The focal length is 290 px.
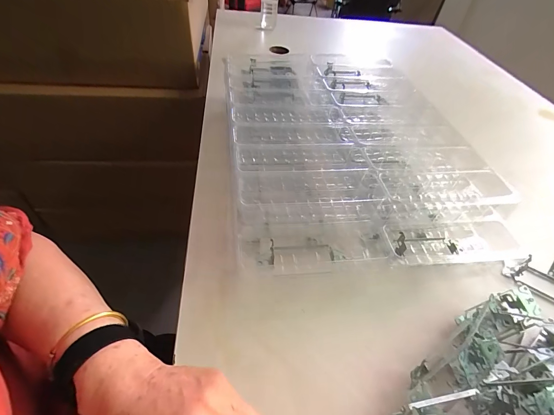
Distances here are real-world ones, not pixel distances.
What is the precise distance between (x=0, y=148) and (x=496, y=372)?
1297mm

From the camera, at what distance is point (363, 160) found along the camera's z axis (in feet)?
1.297

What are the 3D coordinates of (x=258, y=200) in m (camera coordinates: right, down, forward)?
(-0.023, -0.009, 0.359)

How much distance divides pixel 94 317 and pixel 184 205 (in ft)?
2.694

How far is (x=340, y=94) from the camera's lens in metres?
0.508

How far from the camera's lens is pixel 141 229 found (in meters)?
1.132

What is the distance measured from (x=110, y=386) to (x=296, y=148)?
12.16 inches

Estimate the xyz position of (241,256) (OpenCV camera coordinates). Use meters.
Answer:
(-0.043, 0.059, 0.347)

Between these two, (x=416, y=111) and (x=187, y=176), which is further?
(x=187, y=176)

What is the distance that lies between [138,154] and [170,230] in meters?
0.328

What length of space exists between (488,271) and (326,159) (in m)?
0.241

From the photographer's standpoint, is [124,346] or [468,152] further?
[468,152]

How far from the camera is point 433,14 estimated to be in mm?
2014

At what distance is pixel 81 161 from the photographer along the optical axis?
3.157 feet

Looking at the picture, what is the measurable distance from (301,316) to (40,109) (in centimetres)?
104.1

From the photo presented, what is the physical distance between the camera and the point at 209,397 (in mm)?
205

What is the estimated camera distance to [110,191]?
1035 mm

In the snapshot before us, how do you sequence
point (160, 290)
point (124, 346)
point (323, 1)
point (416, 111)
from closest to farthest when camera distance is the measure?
point (124, 346) → point (416, 111) → point (160, 290) → point (323, 1)

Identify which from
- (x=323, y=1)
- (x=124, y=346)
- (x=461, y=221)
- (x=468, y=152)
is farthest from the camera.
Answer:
(x=323, y=1)

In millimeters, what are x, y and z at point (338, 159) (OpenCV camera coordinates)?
(84, -66, 396)

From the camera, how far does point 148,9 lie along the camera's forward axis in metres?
0.683

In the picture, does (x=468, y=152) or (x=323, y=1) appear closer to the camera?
(x=468, y=152)

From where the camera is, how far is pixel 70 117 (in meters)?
0.907
